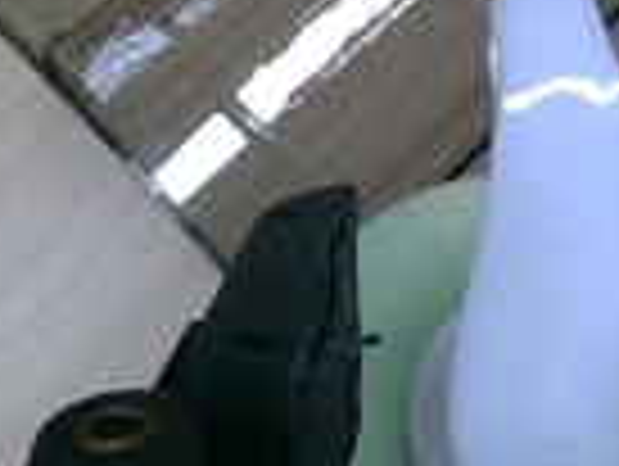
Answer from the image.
I'd like to know which is nearer the camera: the point at <585, 305> or the point at <133, 255>. Answer in a sentence. -> It's the point at <585, 305>.
Let me know the depth of the point at <56, 124>. I need it in cm. Tell me briefly. -> Maybe 36.5 centimeters.
For this image, is the point at <512, 436> less than 6.5 centimeters away from the camera? -> No.
Using depth, how far is the point at <567, 413> from the point at <585, 305> in cm? Tell me briefly. -> 1.1 centimeters
Is the point at <567, 413> in excess of 6 centimeters from the lens? -> Yes.
Please report the distance between the lens and the point at <65, 70>. I need it in cm. Tell me briefly. -> Estimated at 36.7 centimeters.
